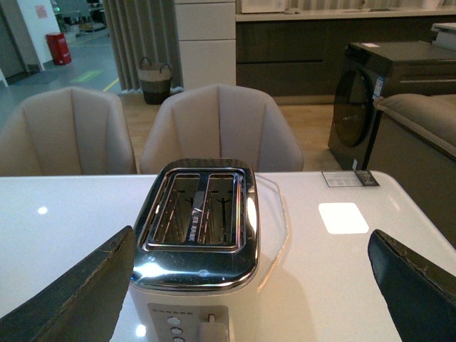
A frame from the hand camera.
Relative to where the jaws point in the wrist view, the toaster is 15.9 centimeters down.
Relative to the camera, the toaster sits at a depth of 27.3 centimeters.
